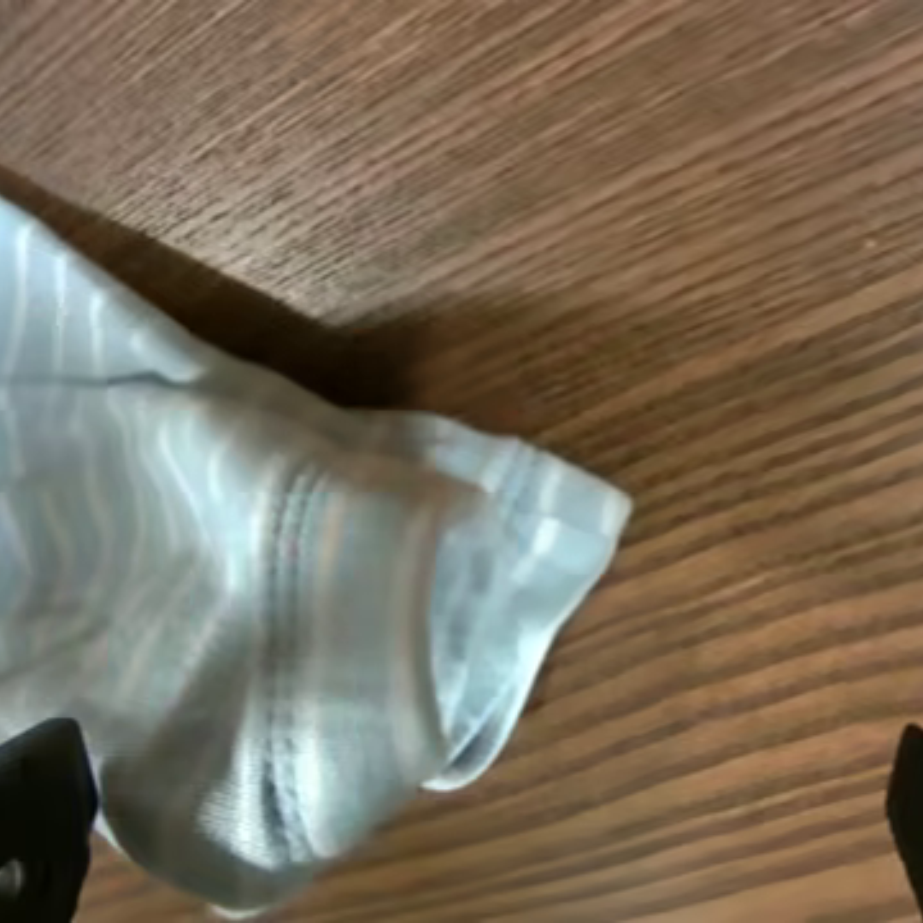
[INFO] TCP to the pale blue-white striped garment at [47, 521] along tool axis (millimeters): 66
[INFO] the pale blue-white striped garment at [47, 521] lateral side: left
